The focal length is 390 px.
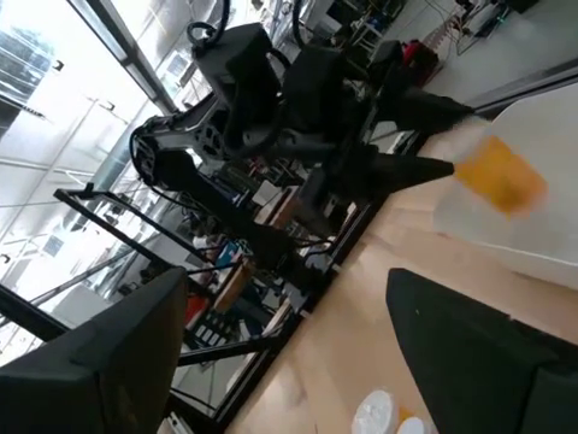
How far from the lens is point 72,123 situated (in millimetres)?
4055

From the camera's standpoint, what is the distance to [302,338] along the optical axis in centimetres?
72.1

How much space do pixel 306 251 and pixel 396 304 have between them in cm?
75.9

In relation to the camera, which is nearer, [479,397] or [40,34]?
[479,397]

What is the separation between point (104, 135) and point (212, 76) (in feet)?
16.354

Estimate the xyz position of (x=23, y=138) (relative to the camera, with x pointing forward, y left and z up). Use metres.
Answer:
(3.478, 2.512, 0.746)

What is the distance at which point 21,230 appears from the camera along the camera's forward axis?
4177 millimetres

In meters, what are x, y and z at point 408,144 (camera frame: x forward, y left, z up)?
(0.801, -0.239, 0.146)

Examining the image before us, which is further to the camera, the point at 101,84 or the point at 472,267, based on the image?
the point at 101,84

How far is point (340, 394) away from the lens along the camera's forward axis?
19.18 inches

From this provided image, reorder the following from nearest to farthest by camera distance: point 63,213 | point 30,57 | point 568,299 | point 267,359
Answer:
point 568,299 < point 267,359 < point 30,57 < point 63,213

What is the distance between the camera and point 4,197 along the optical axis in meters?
3.687

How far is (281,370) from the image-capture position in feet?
2.348

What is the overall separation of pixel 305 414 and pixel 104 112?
15.677ft

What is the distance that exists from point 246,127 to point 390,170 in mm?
149

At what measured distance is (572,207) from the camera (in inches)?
13.61

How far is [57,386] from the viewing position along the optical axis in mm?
44

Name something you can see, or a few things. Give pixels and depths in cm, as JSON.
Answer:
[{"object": "orange bottle", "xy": [499, 175], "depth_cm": 32.5}]
